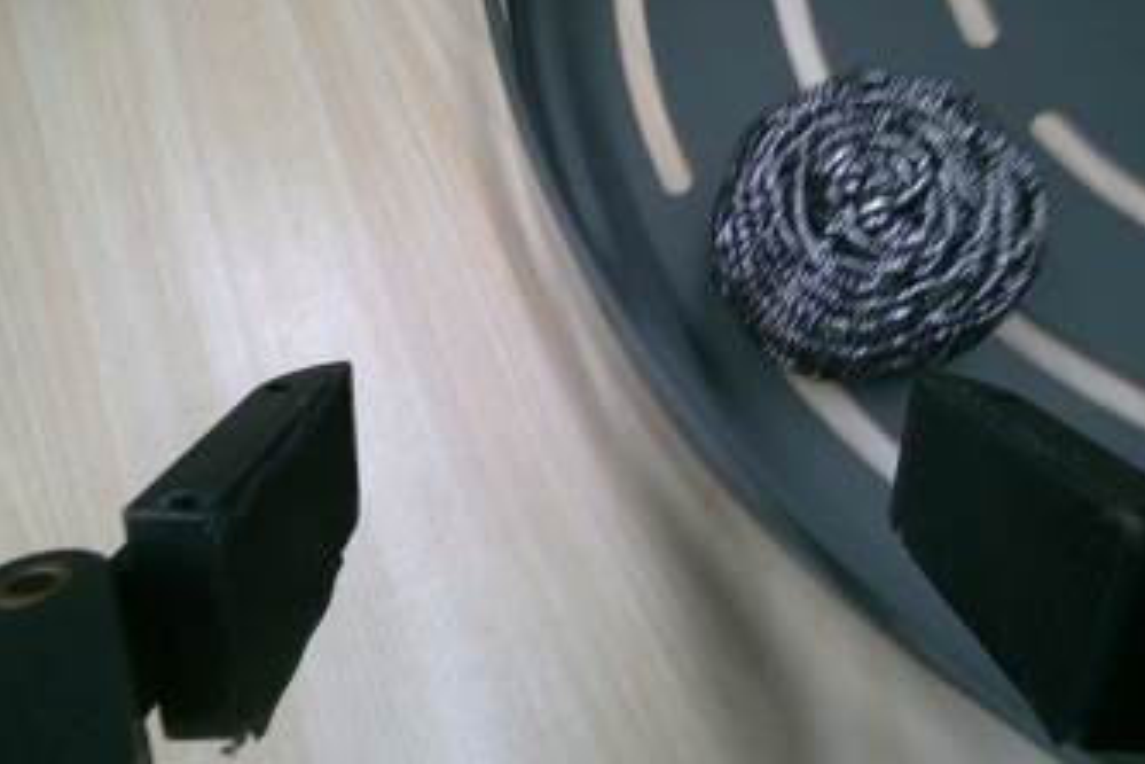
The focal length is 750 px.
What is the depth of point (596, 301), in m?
0.179
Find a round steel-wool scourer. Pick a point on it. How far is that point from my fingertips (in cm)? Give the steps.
Where the fingertips would meet: pixel (611, 408), depth ≈ 11.2 cm
Round steel-wool scourer: pixel (878, 208), depth ≈ 13.0 cm
Ahead = object depth - fingertip depth = 13.0 - 11.2 = 1.8 cm
Right of the fingertips ≈ 4.8 cm
Down from the fingertips ≈ -3.4 cm
Straight-line distance = √(ahead² + right² + down²) = √(1.8² + 4.8² + (-3.4)²) = 6.2 cm
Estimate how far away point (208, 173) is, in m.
0.204
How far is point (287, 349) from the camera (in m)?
0.189
